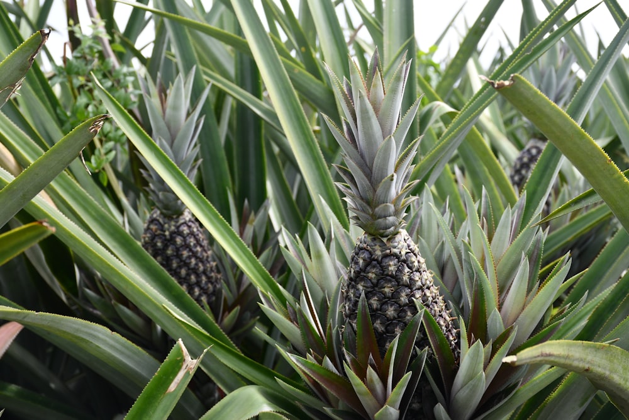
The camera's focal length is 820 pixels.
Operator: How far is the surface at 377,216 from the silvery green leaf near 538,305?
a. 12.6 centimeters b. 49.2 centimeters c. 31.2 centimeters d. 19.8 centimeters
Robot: d. 19.8 centimeters
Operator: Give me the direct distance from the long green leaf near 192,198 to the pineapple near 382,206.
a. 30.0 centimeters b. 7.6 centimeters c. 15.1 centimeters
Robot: a. 30.0 centimeters
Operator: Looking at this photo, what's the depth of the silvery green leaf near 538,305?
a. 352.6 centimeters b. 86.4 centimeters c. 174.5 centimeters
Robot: b. 86.4 centimeters
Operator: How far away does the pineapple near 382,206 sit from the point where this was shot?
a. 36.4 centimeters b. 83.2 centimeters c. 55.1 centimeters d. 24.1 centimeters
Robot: b. 83.2 centimeters
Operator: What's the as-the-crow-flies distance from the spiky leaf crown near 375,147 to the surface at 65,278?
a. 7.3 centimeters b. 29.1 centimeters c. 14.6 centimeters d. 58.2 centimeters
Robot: d. 58.2 centimeters
